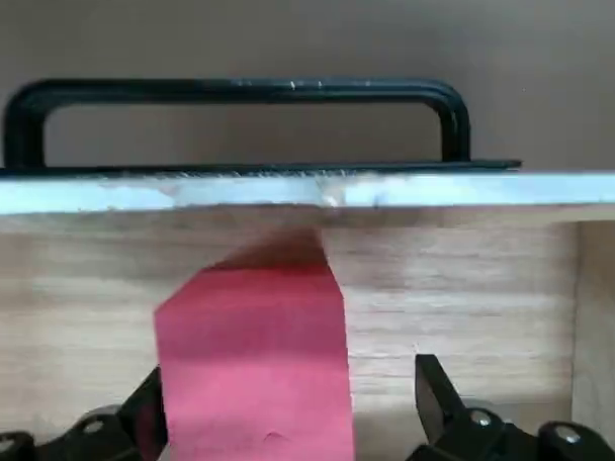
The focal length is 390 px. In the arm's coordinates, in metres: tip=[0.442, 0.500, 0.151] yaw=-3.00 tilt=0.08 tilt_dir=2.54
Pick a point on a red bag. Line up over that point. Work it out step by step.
Red bag: at (254, 355)
Spot straight below the gripper: (303, 357)
Error right in the picture ≈ -0.014 m
Error up in the picture ≈ 0.022 m
Picture right, in the arm's axes = (cos(yaw), sin(yaw)) = (cos(-3.00), sin(-3.00)) = (-0.990, -0.141)
Picture up, in the arm's axes = (-sin(yaw), cos(yaw)) = (0.141, -0.990)
Move = error right × picture right + error up × picture up = -0.014 × (-0.990, -0.141) + 0.022 × (0.141, -0.990) = (0.017, -0.020) m
Goal = tip + move = (0.442, 0.500) + (0.017, -0.020) = (0.459, 0.480) m
Distance to move = √(0.017² + (-0.020)²) = 0.026 m
Lined up before the move (within 0.02 m)? 0.026 ≥ 0.02, so no
